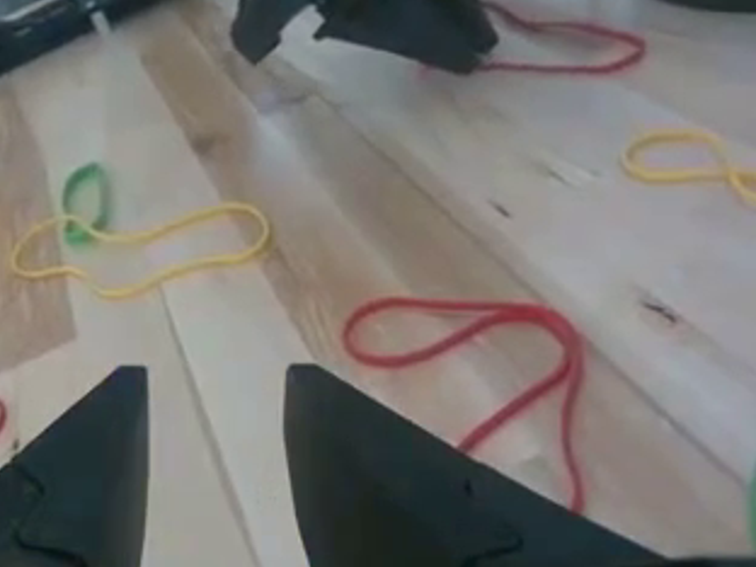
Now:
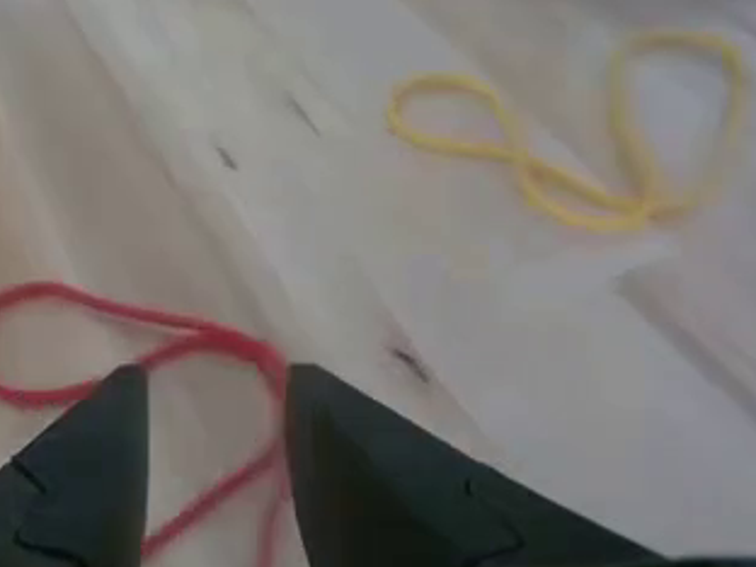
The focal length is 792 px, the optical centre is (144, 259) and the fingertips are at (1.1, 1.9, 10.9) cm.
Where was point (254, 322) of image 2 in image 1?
[539, 300]
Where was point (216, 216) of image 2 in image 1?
[499, 245]
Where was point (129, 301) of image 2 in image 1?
[449, 300]
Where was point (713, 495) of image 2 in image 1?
out of view
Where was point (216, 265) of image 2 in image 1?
[506, 273]
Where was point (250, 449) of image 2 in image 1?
[549, 370]
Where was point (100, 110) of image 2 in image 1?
[406, 197]
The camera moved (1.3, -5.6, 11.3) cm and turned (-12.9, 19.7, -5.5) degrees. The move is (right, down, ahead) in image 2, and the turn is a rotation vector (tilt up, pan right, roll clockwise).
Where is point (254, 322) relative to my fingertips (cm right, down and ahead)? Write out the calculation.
Same point in image 1: (539, 300)
Lens distortion: small
Without the rotation = (539, 300) rotated by (12.9, -19.7, 5.5) degrees = (243, 146)
Shift in y = 146 - 322 = -176 px
Pixels from centre = 146 - 259 = -113 px
Depth = (focal length * move down - pixels from centre * move ahead) / shift = (792 * (-5.6) - (-113) * 11.3) / (-176) = (-4435.2 - (-1276.9)) / (-176) = -3158.3 / (-176) = 17.9 cm
Right of the camera = (x - centre x) * depth / focal length = (254 - 144) * 17.9 / 792 = 2.5 cm
Down from the camera = (y - centre y) * depth / focal length = (322 - 259) * 17.9 / 792 = 1.4 cm
From the fingertips = (right, down, depth) - fingertips = (2.5, 1.4, 17.9) - (1.1, 1.9, 10.9) = (1.4, -0.5, 7.0) cm
Between the fingers? no
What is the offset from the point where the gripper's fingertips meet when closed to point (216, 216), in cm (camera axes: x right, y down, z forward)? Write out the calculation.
Same point in image 1: (499, 245)
Lens distortion: small
Without the rotation = (499, 245) rotated by (12.9, -19.7, 5.5) degrees = (218, 90)
Shift in y = 90 - 216 = -126 px
Pixels from centre = 90 - 259 = -169 px
Depth = (focal length * move down - pixels from centre * move ahead) / shift = (792 * (-5.6) - (-169) * 11.3) / (-126) = (-4435.2 - (-1909.7)) / (-126) = -2525.5 / (-126) = 20.0 cm
Right of the camera = (x - centre x) * depth / focal length = (216 - 144) * 20.0 / 792 = 1.8 cm
Down from the camera = (y - centre y) * depth / focal length = (216 - 259) * 20.0 / 792 = -1.1 cm
From the fingertips = (right, down, depth) - fingertips = (1.8, -1.1, 20.0) - (1.1, 1.9, 10.9) = (0.7, -3.0, 9.1) cm
Between the fingers? no
